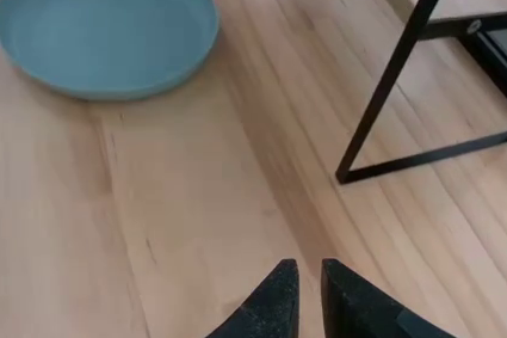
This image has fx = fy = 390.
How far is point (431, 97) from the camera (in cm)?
37.2
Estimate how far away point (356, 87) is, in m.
0.36
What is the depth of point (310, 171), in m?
0.31
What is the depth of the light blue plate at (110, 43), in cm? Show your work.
Actual size ≈ 17.1 cm
Edges: (1, 44), (212, 44)
Size in the image = 212 − 1 = 211 px
Distance = focal length × actual size ÷ size in the image = 390 × 17.1 ÷ 211 = 31.6 cm
